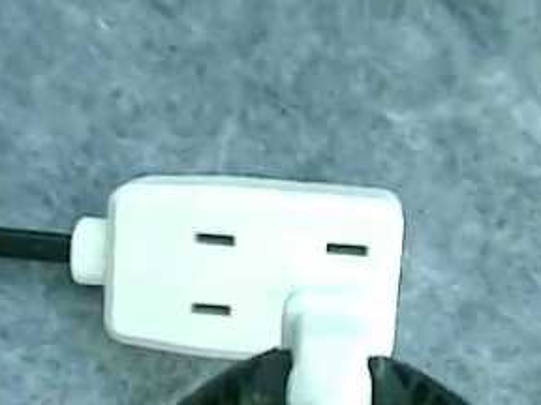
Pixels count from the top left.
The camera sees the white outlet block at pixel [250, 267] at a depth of 14.2 cm.
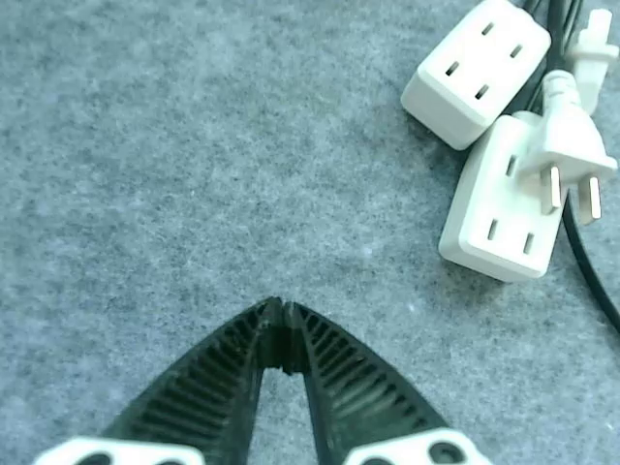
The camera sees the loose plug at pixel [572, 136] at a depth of 12.4 cm.
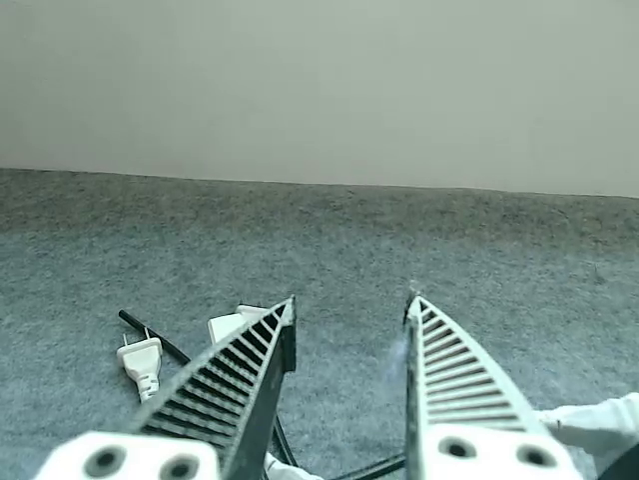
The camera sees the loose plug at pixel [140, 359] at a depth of 25.1 cm.
